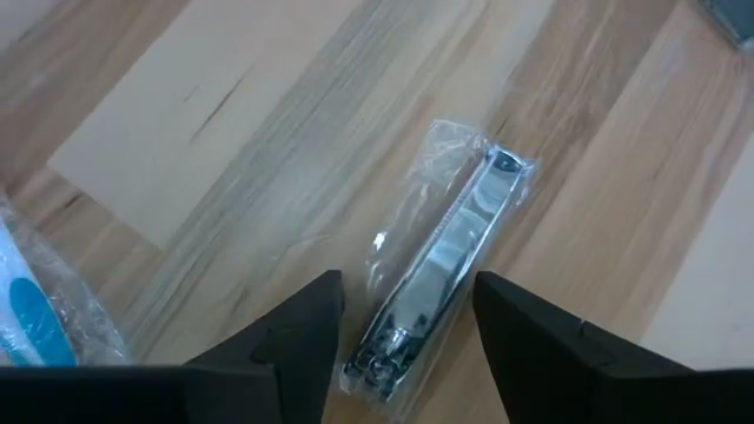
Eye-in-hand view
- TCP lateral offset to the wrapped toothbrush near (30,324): 10.2 centimetres left.
